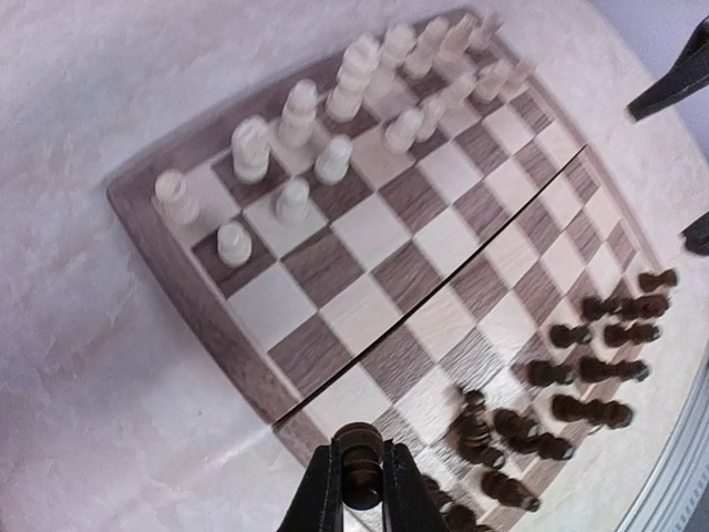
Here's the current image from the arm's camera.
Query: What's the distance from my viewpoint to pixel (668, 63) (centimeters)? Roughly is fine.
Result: The depth is 37 cm.
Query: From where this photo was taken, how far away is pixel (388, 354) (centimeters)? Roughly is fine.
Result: Approximately 18 cm.
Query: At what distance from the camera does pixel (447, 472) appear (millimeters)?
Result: 181 mm.
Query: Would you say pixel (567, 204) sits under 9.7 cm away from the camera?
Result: No.
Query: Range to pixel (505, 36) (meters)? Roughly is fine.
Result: The camera is 0.29 m from pixel (505, 36).
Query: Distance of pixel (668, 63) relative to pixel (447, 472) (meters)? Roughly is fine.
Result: Somewhere around 0.59 m.
